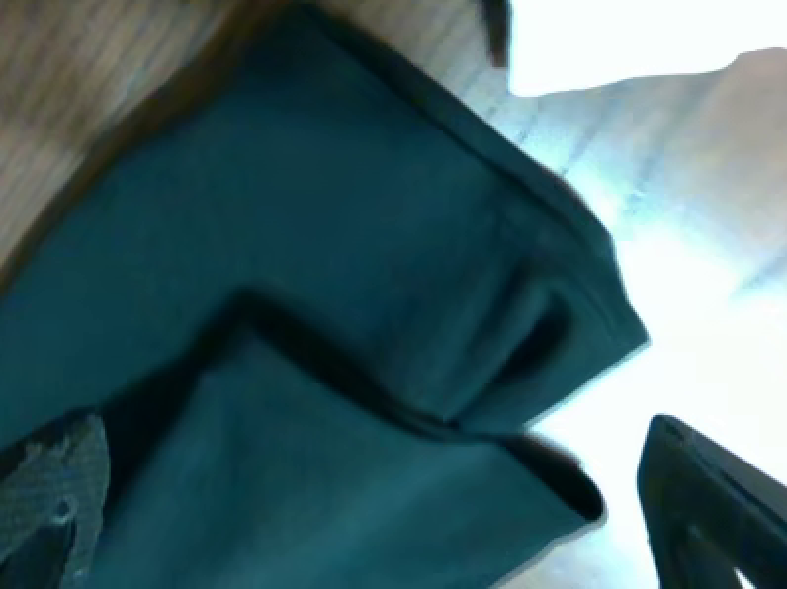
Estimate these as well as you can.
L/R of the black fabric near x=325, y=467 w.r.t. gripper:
left
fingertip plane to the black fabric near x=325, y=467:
2.2 inches
